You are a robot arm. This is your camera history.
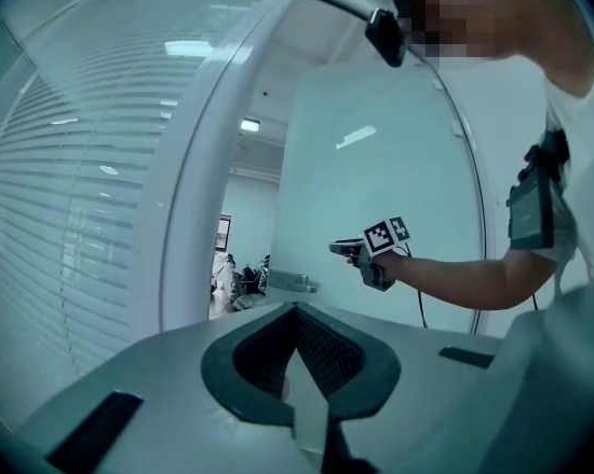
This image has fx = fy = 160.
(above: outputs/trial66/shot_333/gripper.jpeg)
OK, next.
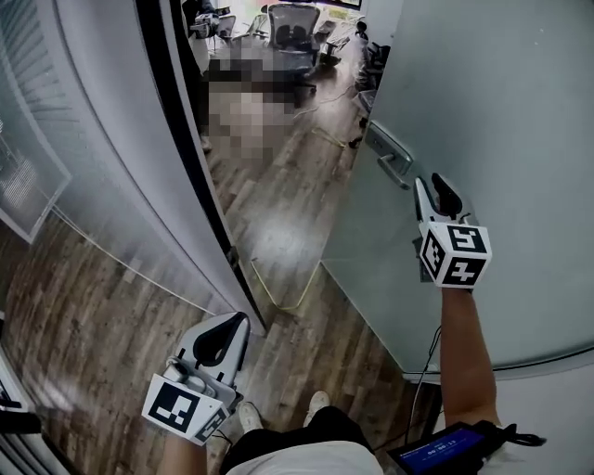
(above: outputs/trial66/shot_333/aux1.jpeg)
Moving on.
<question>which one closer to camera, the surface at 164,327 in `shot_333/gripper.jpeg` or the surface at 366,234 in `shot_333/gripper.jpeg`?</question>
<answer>Should be the surface at 164,327 in `shot_333/gripper.jpeg`.</answer>
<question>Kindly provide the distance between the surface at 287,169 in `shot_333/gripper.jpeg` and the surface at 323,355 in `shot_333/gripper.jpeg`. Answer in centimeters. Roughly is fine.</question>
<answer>Straight line: 84 centimeters.</answer>
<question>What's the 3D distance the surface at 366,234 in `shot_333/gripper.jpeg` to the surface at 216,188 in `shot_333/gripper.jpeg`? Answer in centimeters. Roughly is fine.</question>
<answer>About 31 centimeters apart.</answer>
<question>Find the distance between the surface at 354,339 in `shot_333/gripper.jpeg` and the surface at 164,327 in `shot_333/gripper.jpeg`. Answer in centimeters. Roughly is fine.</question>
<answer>Somewhere around 26 centimeters.</answer>
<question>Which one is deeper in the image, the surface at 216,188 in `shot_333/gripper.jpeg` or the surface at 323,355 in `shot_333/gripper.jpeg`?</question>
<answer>It's the surface at 216,188 in `shot_333/gripper.jpeg`.</answer>
